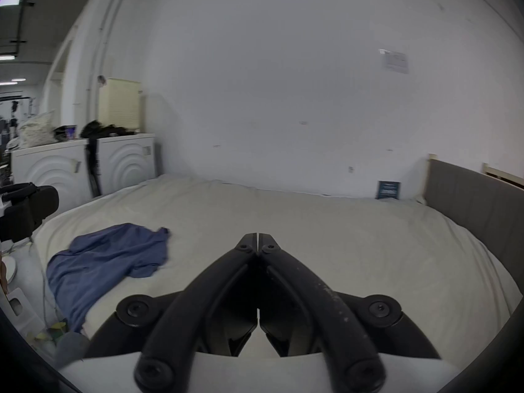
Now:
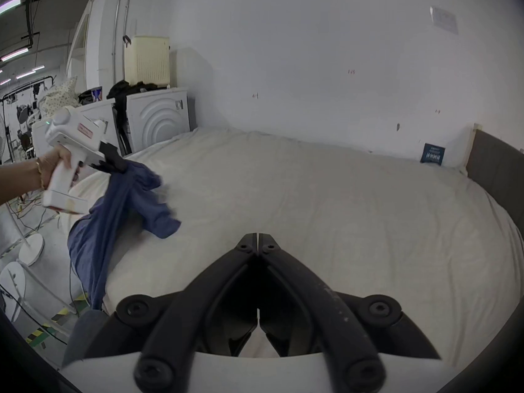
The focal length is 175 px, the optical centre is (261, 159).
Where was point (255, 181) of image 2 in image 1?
[211, 230]
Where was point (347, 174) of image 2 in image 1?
[297, 219]
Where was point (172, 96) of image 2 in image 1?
[140, 142]
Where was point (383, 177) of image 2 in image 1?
[332, 219]
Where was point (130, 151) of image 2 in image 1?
[99, 193]
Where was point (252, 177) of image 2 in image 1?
[209, 226]
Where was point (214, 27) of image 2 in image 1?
[183, 77]
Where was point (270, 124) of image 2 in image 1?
[230, 173]
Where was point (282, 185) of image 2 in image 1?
[235, 233]
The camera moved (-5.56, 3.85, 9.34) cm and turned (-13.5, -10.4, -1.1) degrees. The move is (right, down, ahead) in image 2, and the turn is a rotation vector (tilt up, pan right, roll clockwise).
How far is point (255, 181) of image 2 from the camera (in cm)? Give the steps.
Match in image 1: (211, 230)
Lens distortion: too large to triangulate
Depth by eye ≈ 60.6 cm
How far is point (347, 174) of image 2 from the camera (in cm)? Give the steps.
Match in image 1: (297, 219)
Lens distortion: too large to triangulate
Depth by eye ≈ 66.3 cm
